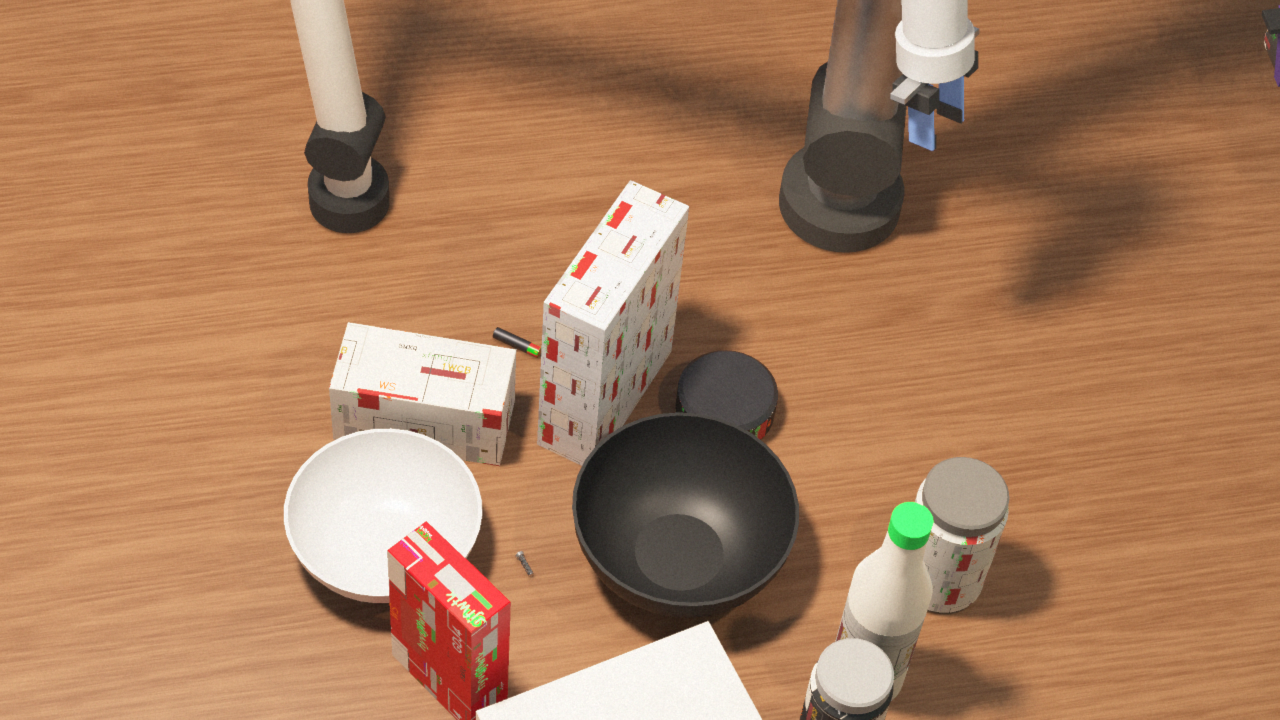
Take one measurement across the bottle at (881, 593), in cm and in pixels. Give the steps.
True size ≈ 5.9 cm
Opposite edges: (851, 584), (927, 609)
Size in pixels = √((927 - 851)² + (609 - 584)²) = 80 px
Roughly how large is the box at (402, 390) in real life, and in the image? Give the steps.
True size ≈ 14.8 cm
Opposite edges: (332, 379), (512, 408)
Size in pixels = √((512 - 332)² + (408 - 379)²) = 182 px
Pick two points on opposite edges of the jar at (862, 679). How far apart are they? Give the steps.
True size ≈ 6.0 cm
Opposite edges: (810, 679), (893, 679)
Size in pixels = 893 - 810 = 83 px
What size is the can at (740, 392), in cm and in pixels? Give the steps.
True size ≈ 8.4 cm
Opposite edges: (682, 374), (776, 404)
Size in pixels = √((776 - 682)² + (404 - 374)²) = 99 px
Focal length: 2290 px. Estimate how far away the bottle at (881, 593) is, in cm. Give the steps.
Depth = focal length · true size / size in pixels = 2290 · 5.9 / 80 = 168.9 cm
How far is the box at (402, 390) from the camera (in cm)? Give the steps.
Depth = focal length · true size / size in pixels = 2290 · 14.8 / 182 = 186.2 cm
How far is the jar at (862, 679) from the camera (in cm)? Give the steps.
Depth = focal length · true size / size in pixels = 2290 · 6.0 / 83 = 165.5 cm
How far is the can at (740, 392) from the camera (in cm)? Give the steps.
Depth = focal length · true size / size in pixels = 2290 · 8.4 / 99 = 194.3 cm
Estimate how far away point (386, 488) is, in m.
1.875
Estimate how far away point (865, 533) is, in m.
1.892
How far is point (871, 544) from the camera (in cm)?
188.6
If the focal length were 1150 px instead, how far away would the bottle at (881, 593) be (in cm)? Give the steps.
Depth = focal length · true size / size in pixels = 1150 · 5.9 / 80 = 84.8 cm
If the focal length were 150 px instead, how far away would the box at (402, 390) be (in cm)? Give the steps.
Depth = focal length · true size / size in pixels = 150 · 14.8 / 182 = 12.2 cm
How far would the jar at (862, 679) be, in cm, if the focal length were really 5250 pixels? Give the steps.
Depth = focal length · true size / size in pixels = 5250 · 6.0 / 83 = 379.5 cm
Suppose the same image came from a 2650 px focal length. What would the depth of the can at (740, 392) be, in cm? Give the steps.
Depth = focal length · true size / size in pixels = 2650 · 8.4 / 99 = 224.8 cm
